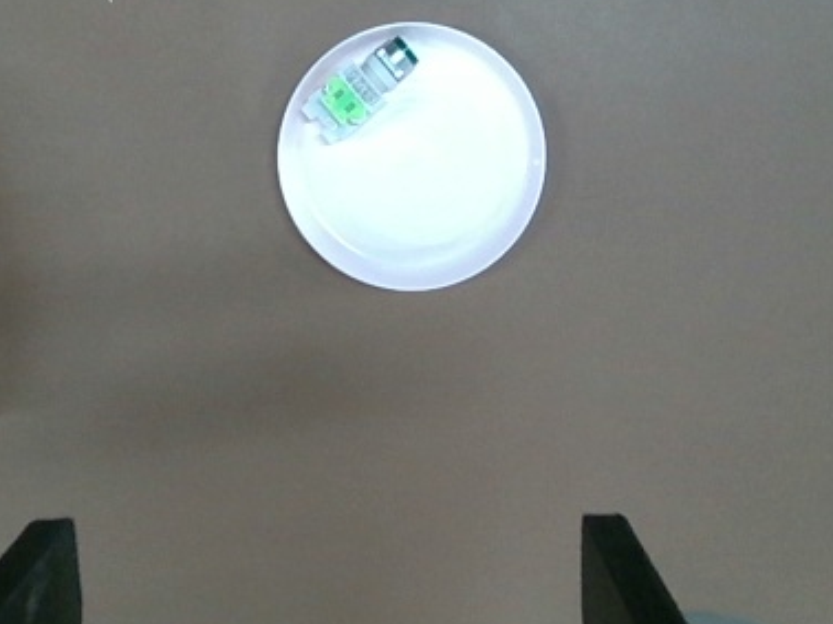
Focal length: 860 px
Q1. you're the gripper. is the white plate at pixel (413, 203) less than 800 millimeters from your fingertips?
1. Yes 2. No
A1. 1

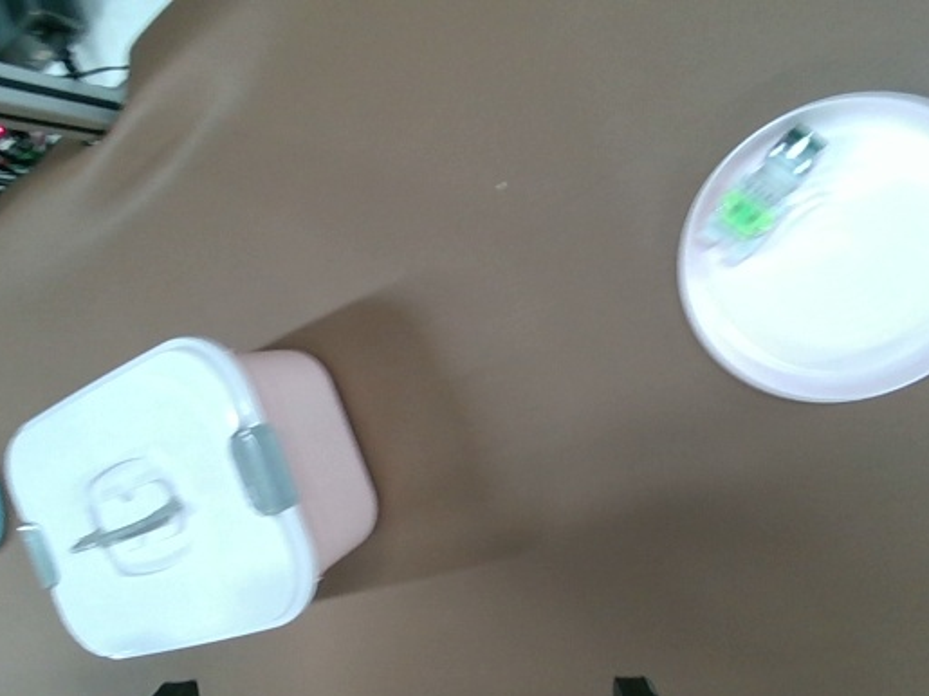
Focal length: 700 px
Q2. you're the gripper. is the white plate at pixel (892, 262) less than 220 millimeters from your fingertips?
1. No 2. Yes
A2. 1

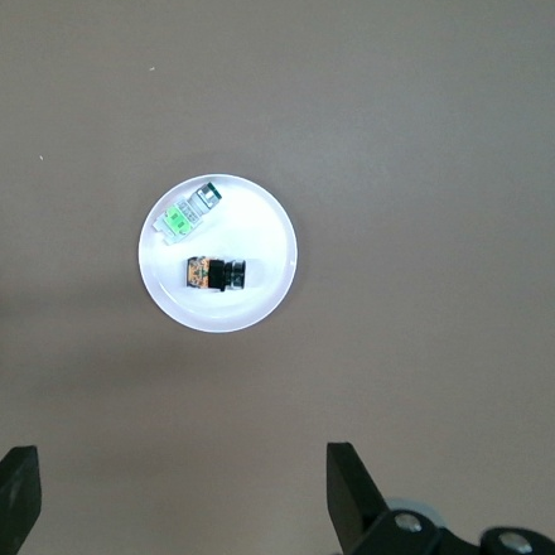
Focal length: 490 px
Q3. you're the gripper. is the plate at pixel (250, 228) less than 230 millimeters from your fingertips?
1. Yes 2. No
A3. 2

